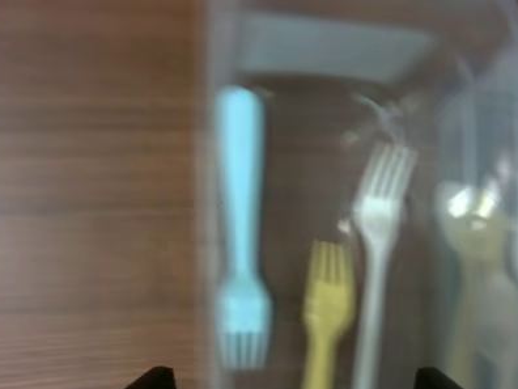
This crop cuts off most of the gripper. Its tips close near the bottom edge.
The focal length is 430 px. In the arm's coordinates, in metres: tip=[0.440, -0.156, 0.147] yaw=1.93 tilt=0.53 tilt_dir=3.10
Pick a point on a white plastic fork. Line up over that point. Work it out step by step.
White plastic fork: pixel (378, 207)
Going straight down, the gripper lands at: (239, 304)
Offset right in the picture ≈ 0.088 m
Offset up in the picture ≈ 0.057 m
Picture right, in the arm's axes = (cos(yaw), sin(yaw)) = (cos(1.93), sin(1.93)) = (-0.352, 0.936)
Picture up, in the arm's axes = (-sin(yaw), cos(yaw)) = (-0.936, -0.352)
Move = offset right × picture right + offset up × picture up = 0.088 × (-0.352, 0.936) + 0.057 × (-0.936, -0.352) = (-0.084, 0.062) m
Target = tip + move = (0.440, -0.156) + (-0.084, 0.062) = (0.356, -0.094) m
Length of the move = √((-0.084)² + 0.062²) = 0.104 m
Lined up before moving (within 0.02 m)? 0.104 ≥ 0.02, so no
